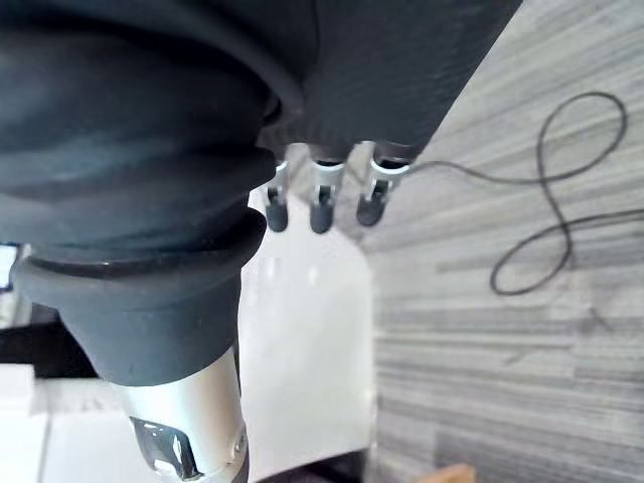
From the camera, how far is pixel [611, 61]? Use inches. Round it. 19 inches.
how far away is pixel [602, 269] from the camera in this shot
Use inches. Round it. 17 inches.
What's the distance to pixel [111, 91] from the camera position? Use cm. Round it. 4 centimeters.
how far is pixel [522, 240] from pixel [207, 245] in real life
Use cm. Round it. 60 centimeters.
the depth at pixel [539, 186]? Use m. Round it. 0.52 meters.
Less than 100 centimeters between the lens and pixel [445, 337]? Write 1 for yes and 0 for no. 1
